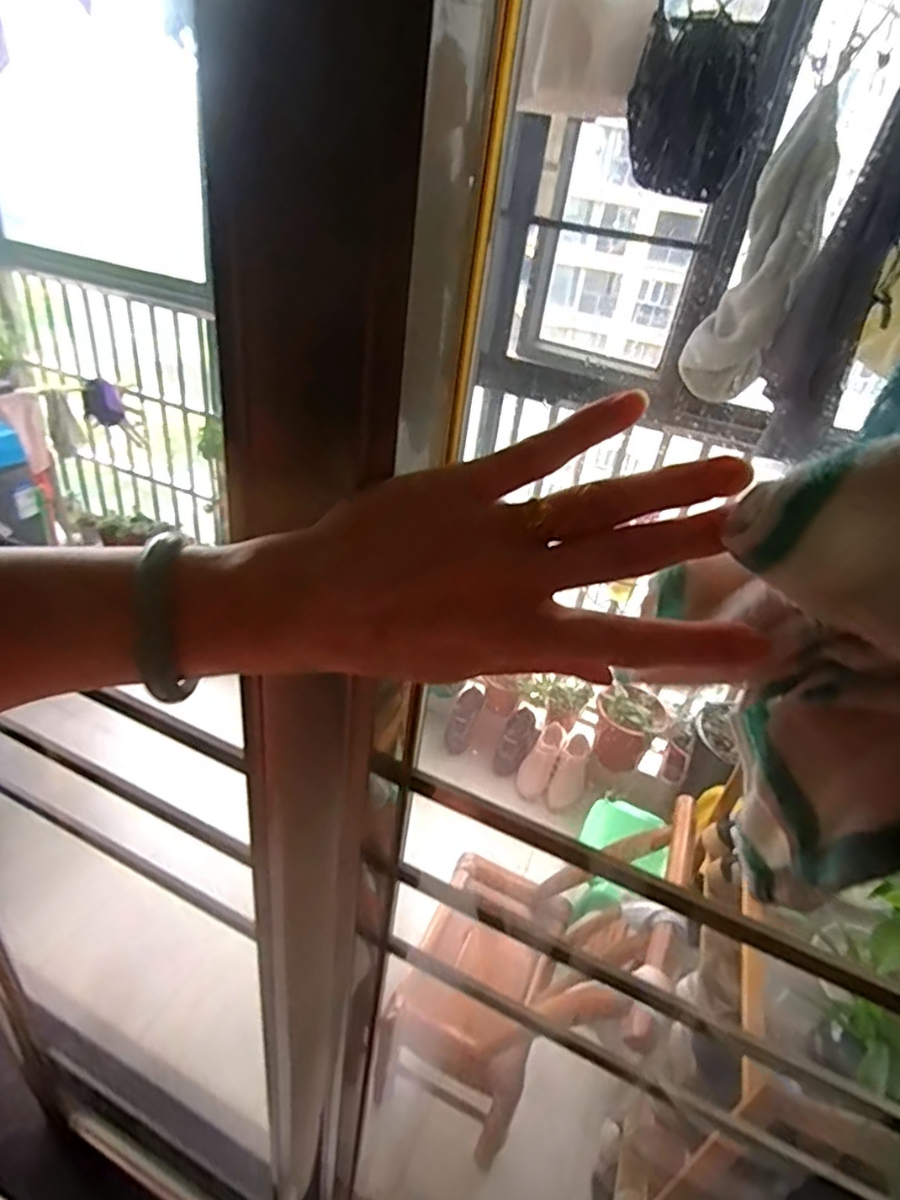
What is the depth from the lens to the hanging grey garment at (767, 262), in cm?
59.9
